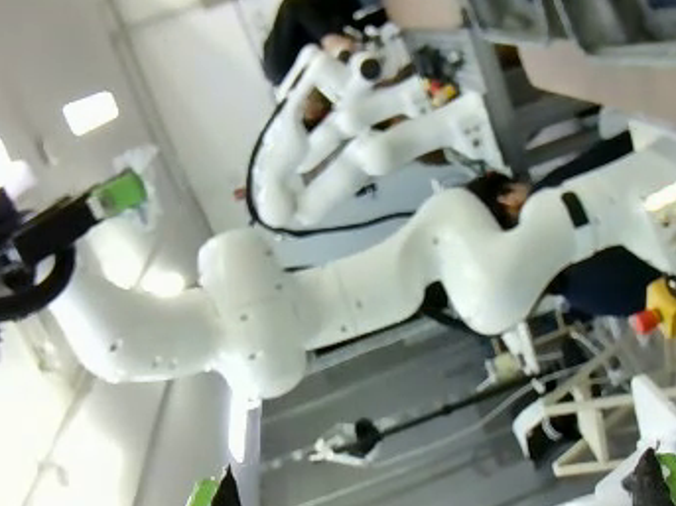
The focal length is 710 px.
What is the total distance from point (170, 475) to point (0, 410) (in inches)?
50.38

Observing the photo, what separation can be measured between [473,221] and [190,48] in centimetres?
497.1

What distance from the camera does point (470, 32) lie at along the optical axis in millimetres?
1865

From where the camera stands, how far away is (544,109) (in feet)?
6.797

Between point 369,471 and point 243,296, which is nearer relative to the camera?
point 243,296

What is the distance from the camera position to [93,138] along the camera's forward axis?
419.8cm

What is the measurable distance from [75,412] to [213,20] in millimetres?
3629

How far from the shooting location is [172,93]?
5.557 metres

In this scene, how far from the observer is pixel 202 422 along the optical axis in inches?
164.99

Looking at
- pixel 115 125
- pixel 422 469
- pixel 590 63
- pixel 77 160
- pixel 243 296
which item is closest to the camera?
pixel 590 63

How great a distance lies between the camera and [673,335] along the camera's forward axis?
111.5cm

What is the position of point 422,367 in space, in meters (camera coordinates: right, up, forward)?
(0.609, -0.826, 5.144)

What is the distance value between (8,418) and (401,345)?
354.0cm

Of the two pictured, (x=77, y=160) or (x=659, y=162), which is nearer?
(x=659, y=162)

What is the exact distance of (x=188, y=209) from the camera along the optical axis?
5.525m

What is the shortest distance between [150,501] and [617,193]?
2776 millimetres

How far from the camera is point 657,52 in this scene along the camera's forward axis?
52.2cm

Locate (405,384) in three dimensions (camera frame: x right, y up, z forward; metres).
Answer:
(0.470, -0.935, 5.034)

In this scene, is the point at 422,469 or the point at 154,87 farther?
the point at 154,87

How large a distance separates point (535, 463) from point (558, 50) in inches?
134.80

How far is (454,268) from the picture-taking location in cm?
95.5

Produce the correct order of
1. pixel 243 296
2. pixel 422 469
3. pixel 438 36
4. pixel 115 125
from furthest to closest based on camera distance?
pixel 115 125 → pixel 422 469 → pixel 438 36 → pixel 243 296

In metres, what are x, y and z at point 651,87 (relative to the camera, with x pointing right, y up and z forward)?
(0.325, 0.178, 0.694)
